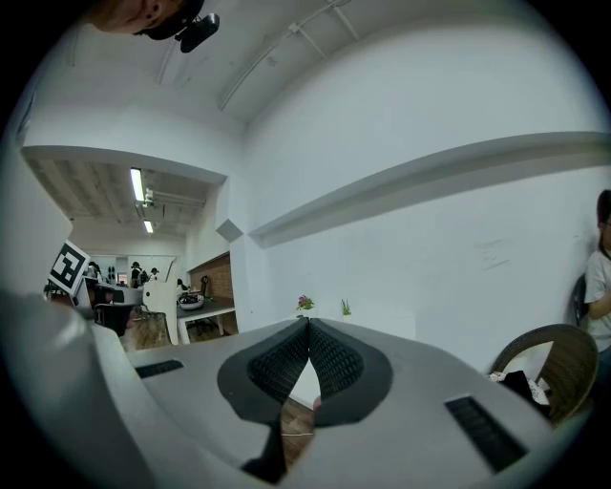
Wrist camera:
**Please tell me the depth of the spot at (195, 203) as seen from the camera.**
Approx. 302 centimetres.

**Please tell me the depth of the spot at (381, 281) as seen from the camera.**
Approx. 73 centimetres.

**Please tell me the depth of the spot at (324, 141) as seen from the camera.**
Approx. 81 centimetres.

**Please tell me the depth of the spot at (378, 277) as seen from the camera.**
Approx. 74 centimetres.

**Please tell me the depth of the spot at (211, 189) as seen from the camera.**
Approx. 270 centimetres.

